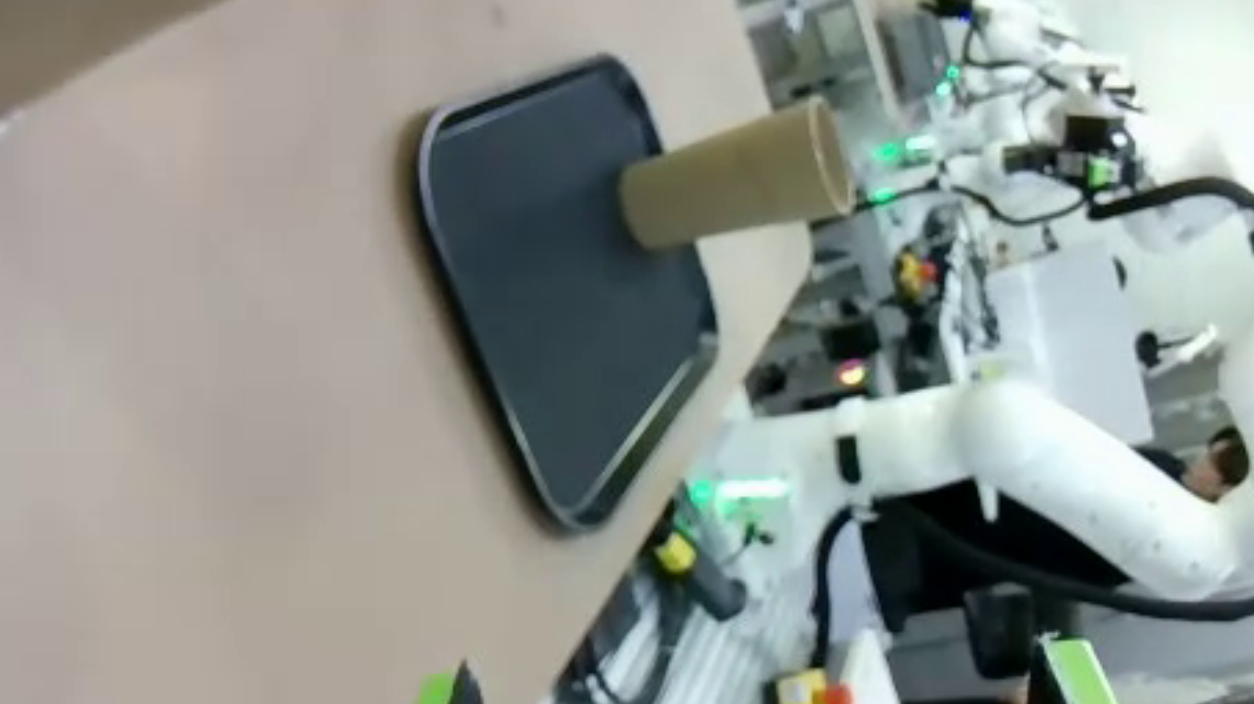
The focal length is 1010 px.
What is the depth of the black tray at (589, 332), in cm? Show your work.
Real size ≈ 25.9 cm
Edges: (509, 93), (638, 467)
Apparent size = √((638 - 509)² + (467 - 93)²) = 396 px
Depth = focal length · real size / apparent size = 1010 · 25.9 / 396 = 66.1 cm
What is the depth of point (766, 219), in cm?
71.6
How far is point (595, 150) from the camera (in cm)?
72.7
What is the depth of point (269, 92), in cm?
42.9
